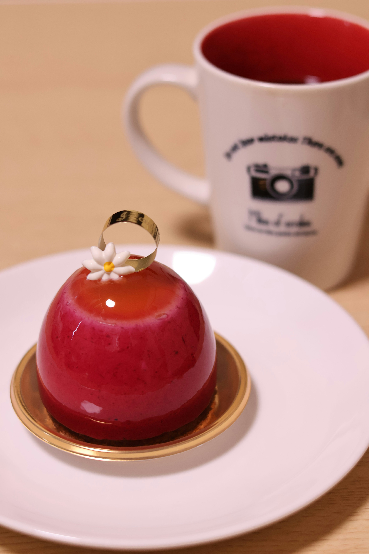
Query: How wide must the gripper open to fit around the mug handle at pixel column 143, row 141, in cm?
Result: 3.8 centimeters
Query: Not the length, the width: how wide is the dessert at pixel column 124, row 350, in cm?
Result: 6.1 centimeters
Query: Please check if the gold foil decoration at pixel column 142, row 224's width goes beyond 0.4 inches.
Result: yes
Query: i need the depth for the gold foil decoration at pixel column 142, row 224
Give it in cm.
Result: 32.5 centimeters
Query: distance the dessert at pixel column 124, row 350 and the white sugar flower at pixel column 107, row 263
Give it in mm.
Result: 31 millimeters
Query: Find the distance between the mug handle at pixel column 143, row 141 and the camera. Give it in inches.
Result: 18.0 inches
